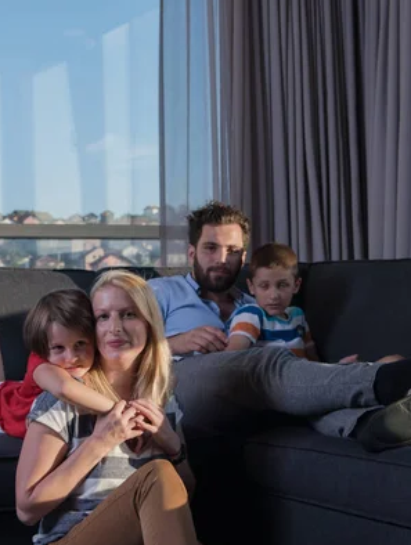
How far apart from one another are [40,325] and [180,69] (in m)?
2.37

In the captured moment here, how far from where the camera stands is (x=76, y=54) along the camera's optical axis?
4.40 metres

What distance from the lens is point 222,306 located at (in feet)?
10.3

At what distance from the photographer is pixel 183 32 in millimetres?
4391

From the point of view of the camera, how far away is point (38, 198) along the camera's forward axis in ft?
14.0

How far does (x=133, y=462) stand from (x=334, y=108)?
2.80 metres

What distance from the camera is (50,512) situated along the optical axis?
6.85 ft

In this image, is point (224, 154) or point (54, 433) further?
point (224, 154)

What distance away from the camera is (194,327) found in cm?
306

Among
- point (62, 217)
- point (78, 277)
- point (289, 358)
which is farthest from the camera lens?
point (62, 217)

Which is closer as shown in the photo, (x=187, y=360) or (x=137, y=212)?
(x=187, y=360)

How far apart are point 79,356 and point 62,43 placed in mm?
2512

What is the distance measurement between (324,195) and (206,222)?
1.58 meters

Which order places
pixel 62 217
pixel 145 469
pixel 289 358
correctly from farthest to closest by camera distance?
pixel 62 217 → pixel 289 358 → pixel 145 469

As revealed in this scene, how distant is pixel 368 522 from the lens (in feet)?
6.96

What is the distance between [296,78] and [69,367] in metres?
2.70

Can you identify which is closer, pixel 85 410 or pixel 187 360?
pixel 85 410

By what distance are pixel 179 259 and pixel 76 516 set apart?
2356mm

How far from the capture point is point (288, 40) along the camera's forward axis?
4.62 metres

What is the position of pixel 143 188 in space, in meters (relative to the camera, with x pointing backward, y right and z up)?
(-4.44, -0.27, 0.37)

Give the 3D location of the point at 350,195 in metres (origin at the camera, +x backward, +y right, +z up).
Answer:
(-4.68, 0.67, 0.35)

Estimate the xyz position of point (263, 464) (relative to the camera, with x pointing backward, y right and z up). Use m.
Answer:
(-2.40, 0.14, -0.46)

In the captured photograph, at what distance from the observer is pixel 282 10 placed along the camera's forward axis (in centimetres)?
457
